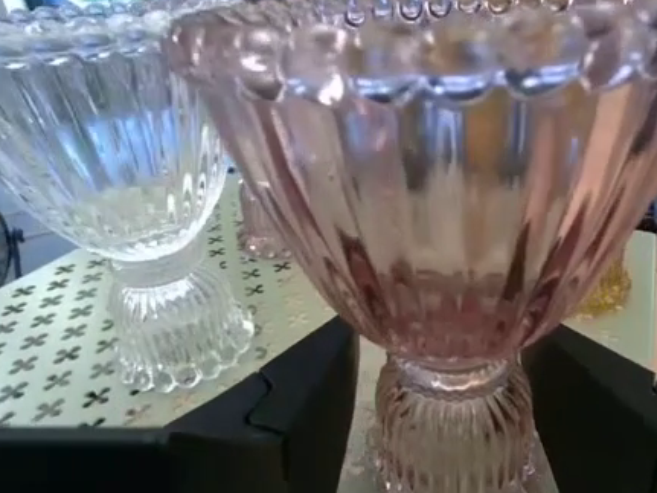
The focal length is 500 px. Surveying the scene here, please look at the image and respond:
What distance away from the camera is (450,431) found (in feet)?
0.27

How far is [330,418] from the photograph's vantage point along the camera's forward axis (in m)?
0.08

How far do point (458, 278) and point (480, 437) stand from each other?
37mm

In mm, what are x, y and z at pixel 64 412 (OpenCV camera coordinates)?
(-67, 43, 136)

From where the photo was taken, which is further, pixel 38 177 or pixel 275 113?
pixel 38 177

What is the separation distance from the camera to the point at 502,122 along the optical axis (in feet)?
0.15

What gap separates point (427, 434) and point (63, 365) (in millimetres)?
115

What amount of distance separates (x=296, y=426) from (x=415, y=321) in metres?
0.02

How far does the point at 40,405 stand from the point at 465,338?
0.12 metres

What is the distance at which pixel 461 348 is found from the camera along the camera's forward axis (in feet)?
0.23

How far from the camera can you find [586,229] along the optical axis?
57mm

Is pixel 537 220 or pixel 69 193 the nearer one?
pixel 537 220

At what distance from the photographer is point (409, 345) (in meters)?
0.07

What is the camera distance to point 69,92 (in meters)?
0.09

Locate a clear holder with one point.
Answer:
(83, 136)

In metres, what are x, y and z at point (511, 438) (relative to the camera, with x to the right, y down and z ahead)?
(0.032, 0.034, 0.084)

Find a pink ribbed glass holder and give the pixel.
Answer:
[458,197]

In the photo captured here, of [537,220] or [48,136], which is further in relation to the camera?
[48,136]

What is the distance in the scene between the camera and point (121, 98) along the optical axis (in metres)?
0.09
